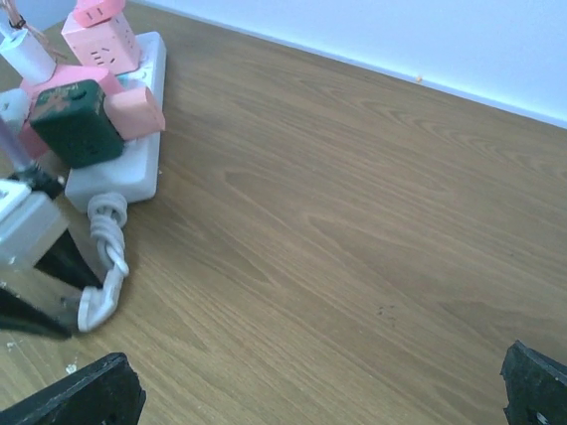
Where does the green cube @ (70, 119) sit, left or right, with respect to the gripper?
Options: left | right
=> left
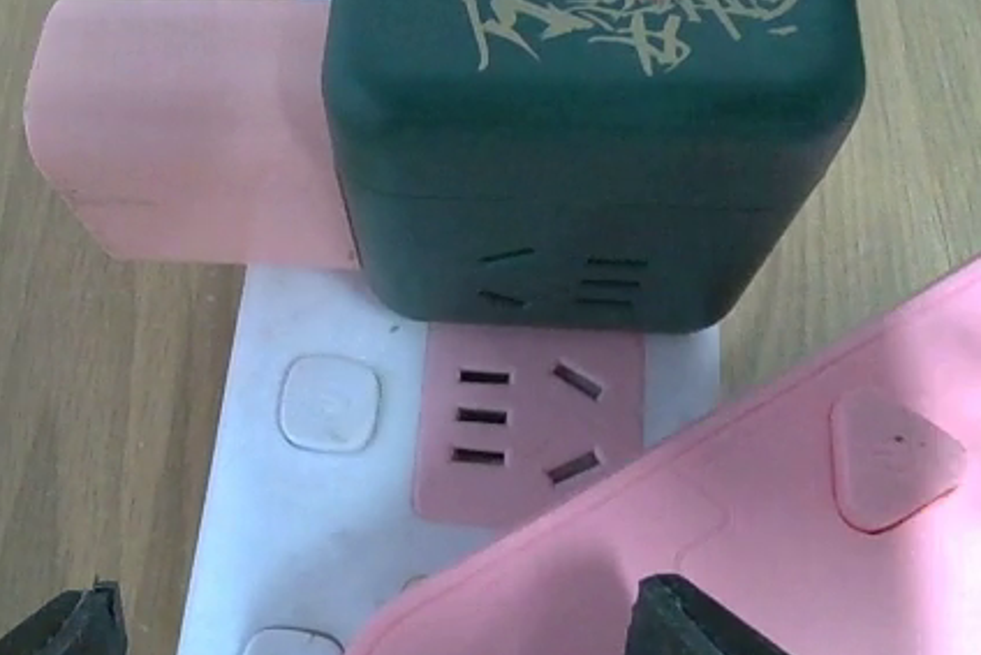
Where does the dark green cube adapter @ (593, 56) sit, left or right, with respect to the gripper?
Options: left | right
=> right
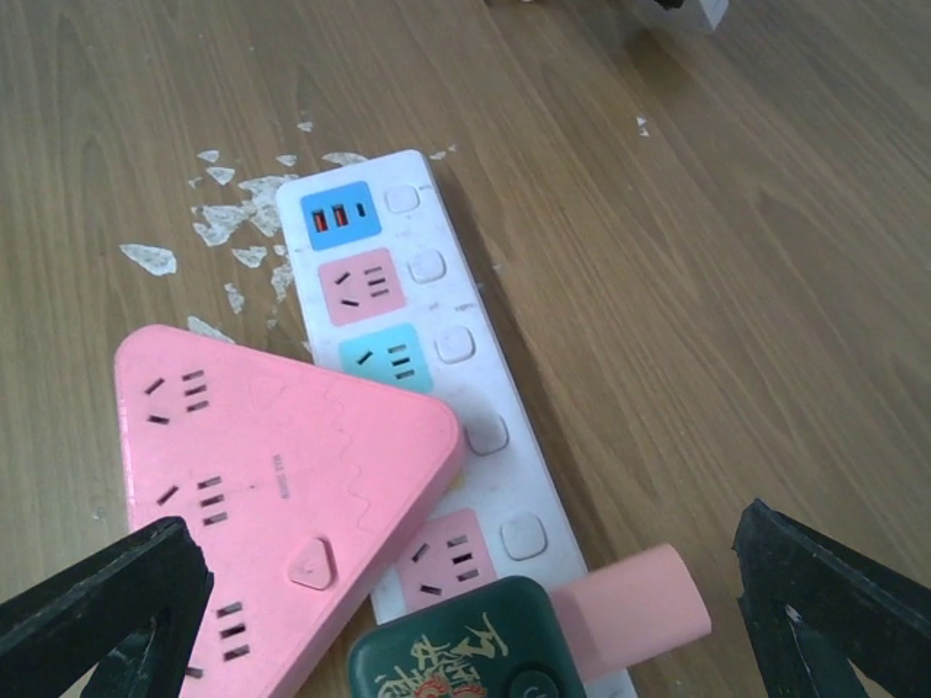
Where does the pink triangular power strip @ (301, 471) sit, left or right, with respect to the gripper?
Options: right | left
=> left
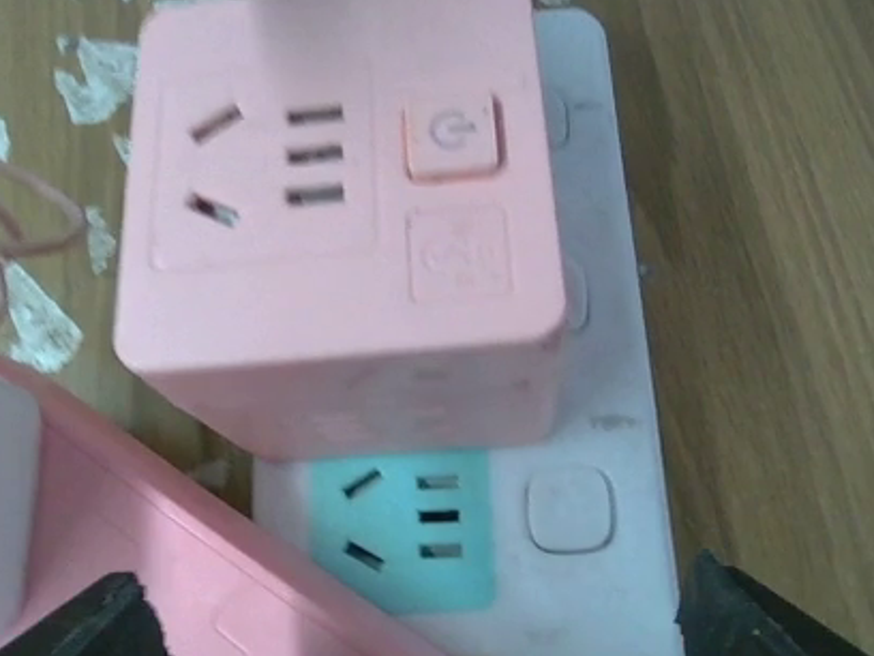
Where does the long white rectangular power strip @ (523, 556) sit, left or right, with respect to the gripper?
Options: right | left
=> right
